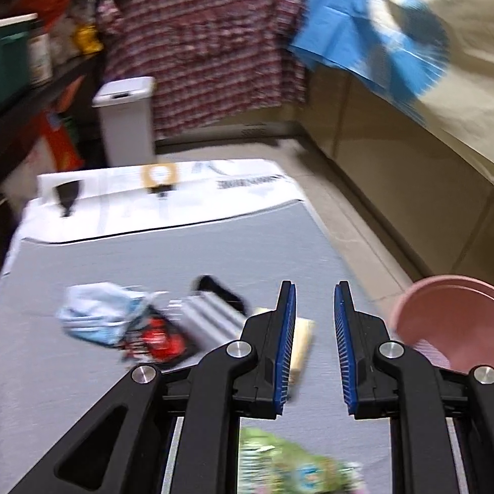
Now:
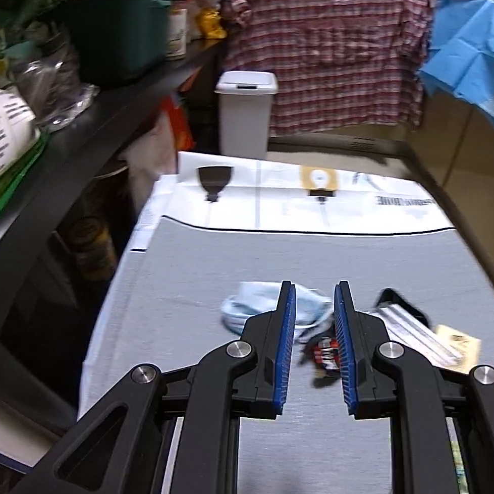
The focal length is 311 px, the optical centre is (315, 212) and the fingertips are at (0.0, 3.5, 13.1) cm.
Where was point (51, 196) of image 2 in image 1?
out of view
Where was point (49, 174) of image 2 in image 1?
out of view
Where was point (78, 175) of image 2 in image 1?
out of view
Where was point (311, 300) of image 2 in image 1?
[121, 297]
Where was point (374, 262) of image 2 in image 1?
[207, 249]
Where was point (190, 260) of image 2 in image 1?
[42, 275]
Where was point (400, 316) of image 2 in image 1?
[210, 303]
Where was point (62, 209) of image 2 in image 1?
out of view
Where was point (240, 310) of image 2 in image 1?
[70, 314]
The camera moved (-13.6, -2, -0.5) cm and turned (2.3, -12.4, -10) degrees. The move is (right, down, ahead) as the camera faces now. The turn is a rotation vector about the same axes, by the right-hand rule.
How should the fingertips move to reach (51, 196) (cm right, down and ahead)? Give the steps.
In image 1: out of view, so can't triangulate
Depth by eye ≈ 18.3 cm
Right of the camera ≈ -21.3 cm
Down from the camera ≈ -1.3 cm
Offset = (right, down, depth) - fingertips = (-21.3, -1.3, 18.3) - (0.0, 3.5, 13.1) = (-21.3, -4.8, 5.2) cm
Would closing now pinch that exact spot? no
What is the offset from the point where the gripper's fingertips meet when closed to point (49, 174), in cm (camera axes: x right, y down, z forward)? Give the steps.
In image 1: out of view, so can't triangulate
Depth by eye ≈ 18.1 cm
Right of the camera ≈ -21.5 cm
Down from the camera ≈ -3.1 cm
Offset = (right, down, depth) - fingertips = (-21.5, -3.1, 18.1) - (0.0, 3.5, 13.1) = (-21.5, -6.6, 5.0) cm
Would closing now pinch that exact spot? no
